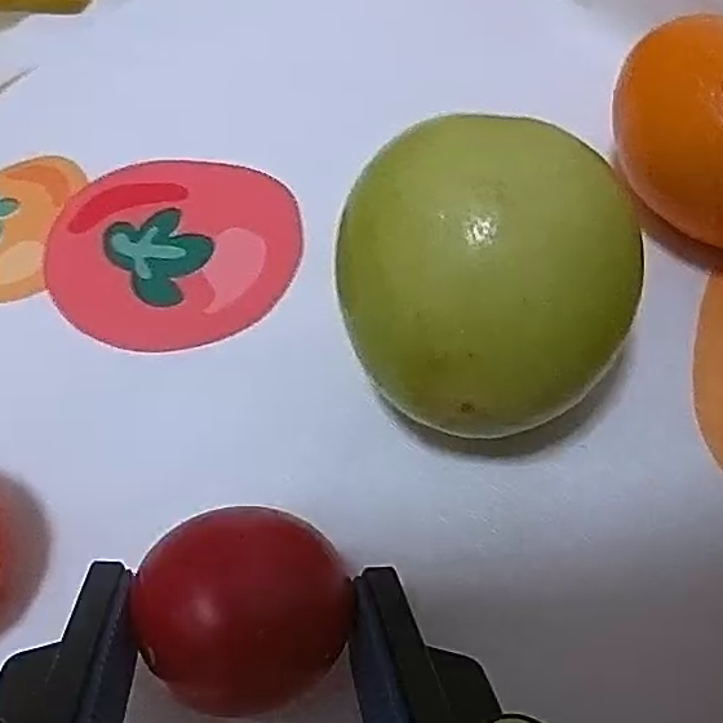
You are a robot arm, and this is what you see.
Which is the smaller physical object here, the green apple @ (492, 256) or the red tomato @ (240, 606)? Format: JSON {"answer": "red tomato"}
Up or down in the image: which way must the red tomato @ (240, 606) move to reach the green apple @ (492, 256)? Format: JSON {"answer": "up"}
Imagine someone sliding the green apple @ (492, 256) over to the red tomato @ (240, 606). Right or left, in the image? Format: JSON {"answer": "left"}
